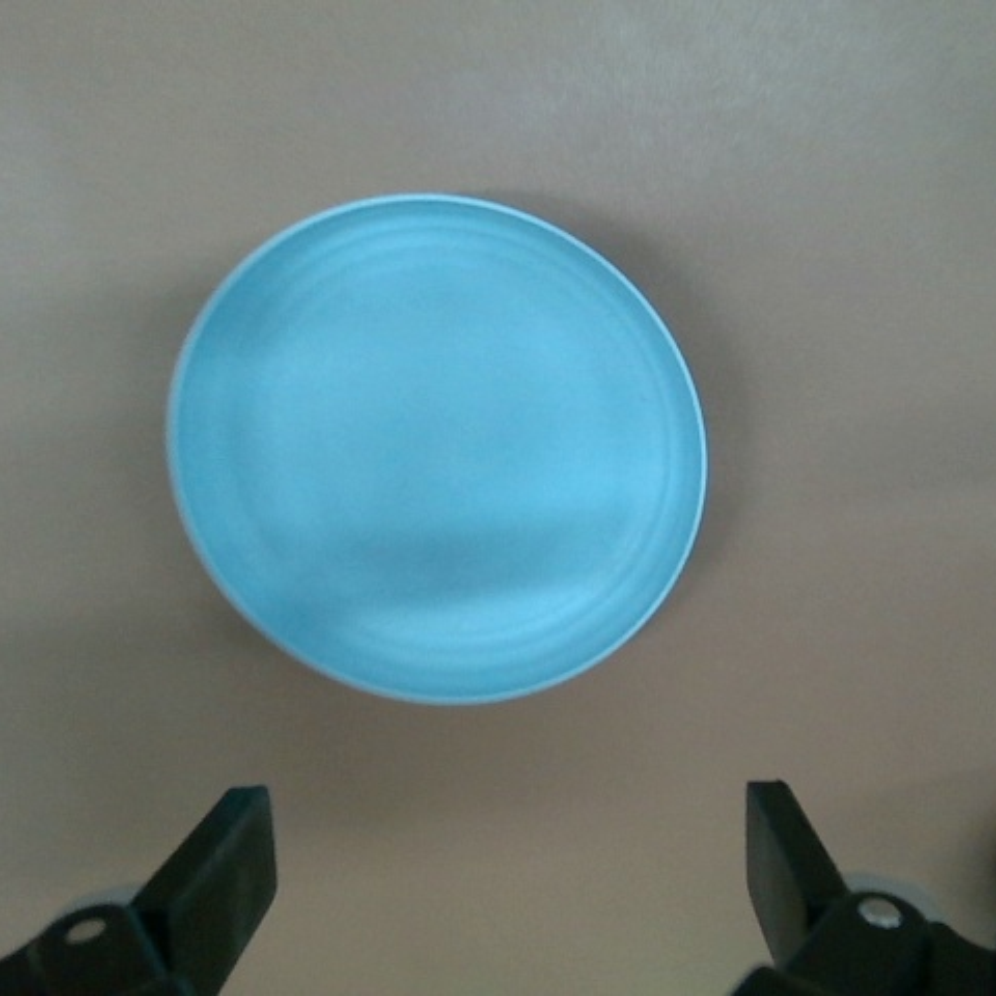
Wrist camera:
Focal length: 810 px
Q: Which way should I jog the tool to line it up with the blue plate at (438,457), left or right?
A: I'm going with left.
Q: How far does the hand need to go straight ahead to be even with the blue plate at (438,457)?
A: Around 6.4 in to go.
